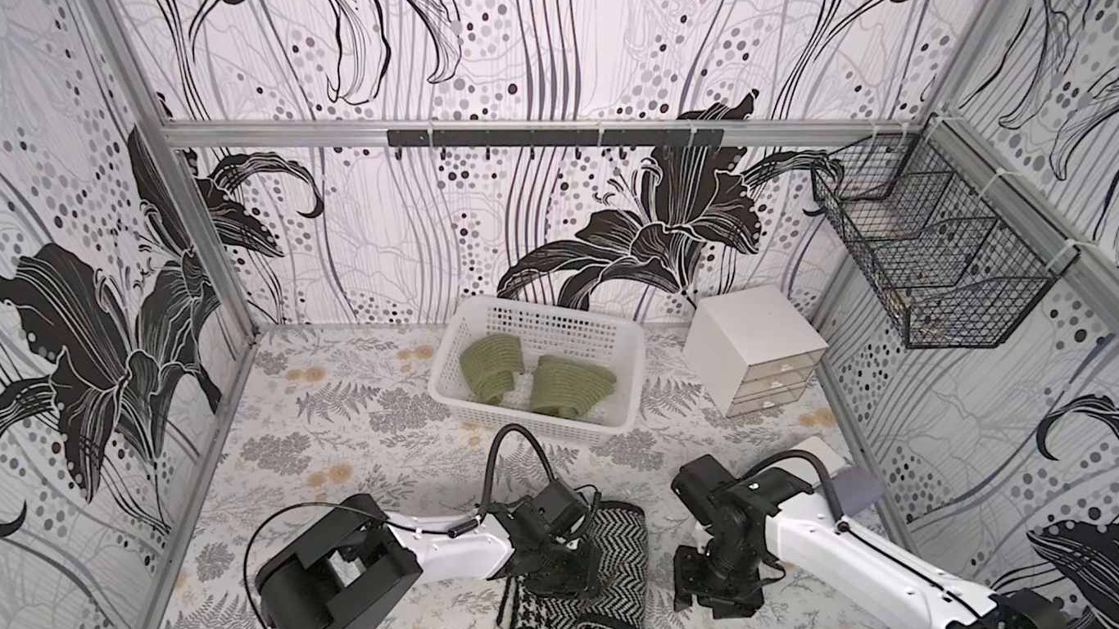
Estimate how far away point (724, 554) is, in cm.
68.3
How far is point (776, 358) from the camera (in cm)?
100.5
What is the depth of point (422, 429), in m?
1.074
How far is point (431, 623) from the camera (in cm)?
86.1
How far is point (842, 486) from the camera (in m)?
0.963
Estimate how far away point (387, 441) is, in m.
1.059
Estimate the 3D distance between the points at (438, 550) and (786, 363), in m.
0.731
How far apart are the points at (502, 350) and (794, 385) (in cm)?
53.5
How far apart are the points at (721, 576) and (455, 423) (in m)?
0.530
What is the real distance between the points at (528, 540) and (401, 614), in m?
0.310
